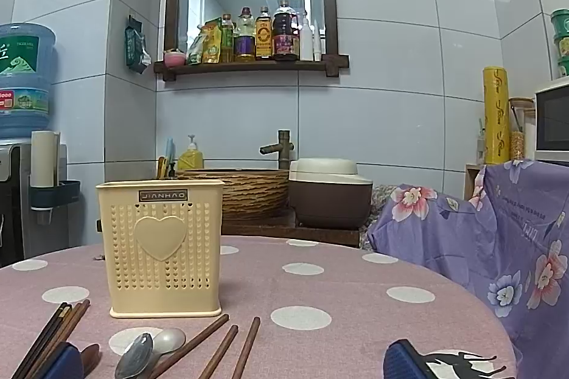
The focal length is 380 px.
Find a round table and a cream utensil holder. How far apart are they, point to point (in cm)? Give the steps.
Round table: pixel (353, 362), depth ≈ 32.4 cm
Cream utensil holder: pixel (165, 248), depth ≈ 41.0 cm
Gap in the image plane ≈ 21.4 cm
Depth gap = 41.0 − 32.4 = 8.6 cm
Total distance = √(gap in the image plane² + depth gap²) = √(21.4² + 8.6²) = 23.1 cm
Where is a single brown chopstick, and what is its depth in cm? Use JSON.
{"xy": [165, 367], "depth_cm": 31.4}
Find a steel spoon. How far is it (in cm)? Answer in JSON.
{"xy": [134, 358], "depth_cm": 30.3}
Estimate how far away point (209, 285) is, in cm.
42.8
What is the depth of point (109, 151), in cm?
119.6
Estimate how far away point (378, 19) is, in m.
1.22
